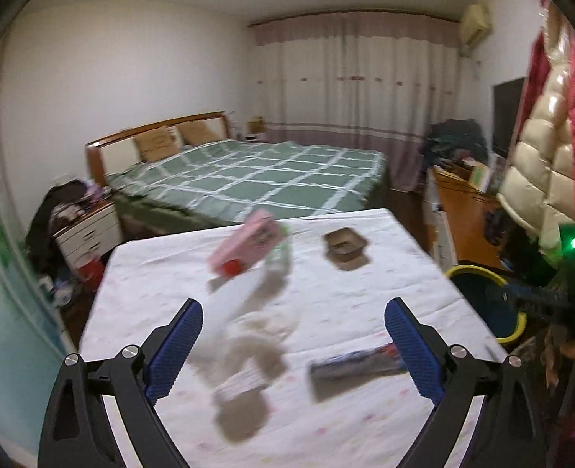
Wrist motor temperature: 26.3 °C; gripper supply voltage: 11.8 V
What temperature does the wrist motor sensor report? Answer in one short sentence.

The wrist motor temperature is 26.3 °C.

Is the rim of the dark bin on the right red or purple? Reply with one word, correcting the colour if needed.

Yellow

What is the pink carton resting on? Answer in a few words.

The white tabletop

What's the depth of the bin at (481, 300) in this frame? Measure in millimeters.

434

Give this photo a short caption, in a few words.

Cluttered white table in a bedroom

